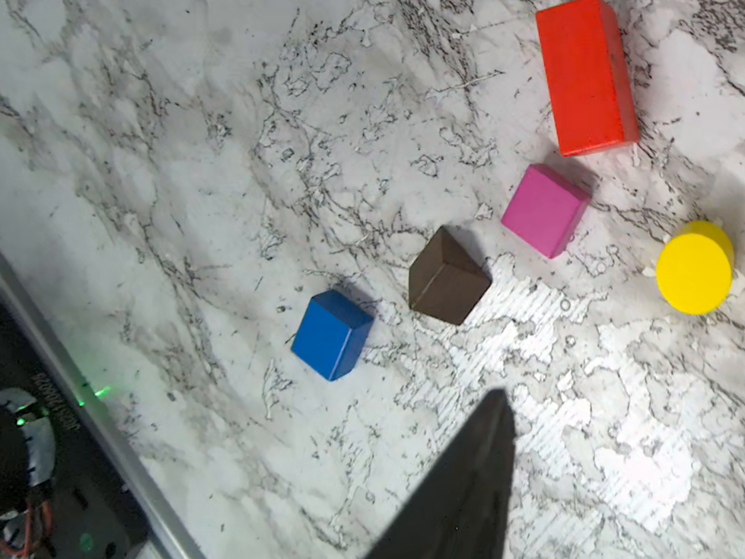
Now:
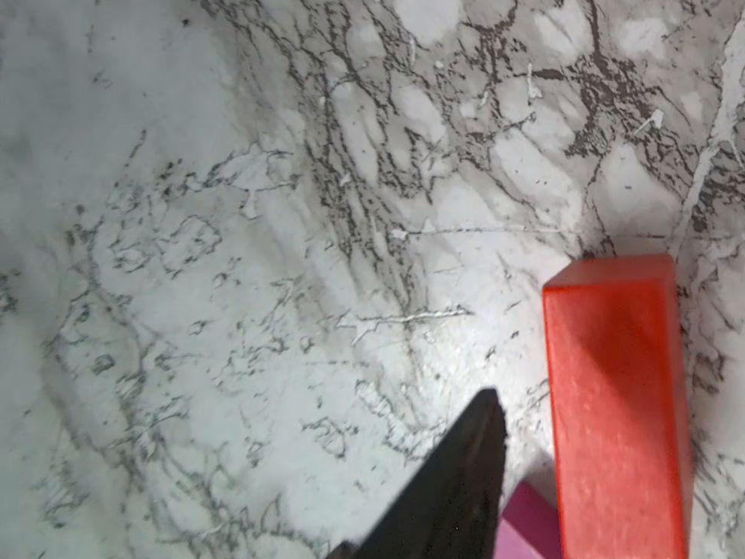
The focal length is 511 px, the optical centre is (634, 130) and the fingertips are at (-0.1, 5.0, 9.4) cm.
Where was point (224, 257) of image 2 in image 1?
[353, 73]
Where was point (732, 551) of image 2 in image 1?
[667, 177]
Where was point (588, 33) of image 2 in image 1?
out of view
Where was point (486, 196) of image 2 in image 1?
[504, 2]
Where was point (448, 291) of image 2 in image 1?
[488, 63]
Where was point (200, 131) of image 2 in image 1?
[332, 1]
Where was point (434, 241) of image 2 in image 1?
[477, 35]
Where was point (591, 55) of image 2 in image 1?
out of view
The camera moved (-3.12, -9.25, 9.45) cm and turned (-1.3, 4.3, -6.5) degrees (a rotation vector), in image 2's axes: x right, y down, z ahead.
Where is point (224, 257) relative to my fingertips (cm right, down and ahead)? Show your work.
Match in image 1: (353, 73)
Lens distortion: small
With the camera's turn undone = (353, 73) rotated by (1.3, -4.3, 6.5) degrees = (309, 23)
Parallax in y = 23 - 257 = -234 px
Pixels from centre = 23 - 130 = -107 px
Depth = (focal length * move down - pixels from centre * move ahead) / parallax = (511 * (-9.25) - (-107) * 9.45) / (-234) = (-4726.75 - (-1011.15)) / (-234) = -3715.6 / (-234) = 15.9 cm
Right of the camera ~ -12.8 cm
Down from the camera ~ 3.7 cm
Offset = (right, down, depth) - fingertips = (-12.8, 3.7, 15.9) - (-0.1, 5.0, 9.4) = (-12.7, -1.3, 6.5) cm
Would the fingertips close on that exact spot? no
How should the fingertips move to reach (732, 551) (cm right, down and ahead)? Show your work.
Match in image 1: (667, 177)
Lens distortion: small
With the camera's turn undone = (667, 177) rotated by (1.3, -4.3, 6.5) degrees = (624, 167)
Parallax in y = 167 - 551 = -384 px
Pixels from centre = 167 - 130 = 37 px
Depth = (focal length * move down - pixels from centre * move ahead) / parallax = (511 * (-9.25) - 37 * 9.45) / (-384) = (-4726.75 - 349.65) / (-384) = -5076.4 / (-384) = 13.2 cm
Right of the camera ~ 2.6 cm
Down from the camera ~ 10.2 cm
Offset = (right, down, depth) - fingertips = (2.6, 10.2, 13.2) - (-0.1, 5.0, 9.4) = (2.7, 5.2, 3.8) cm
Would the fingertips close on that exact spot? no
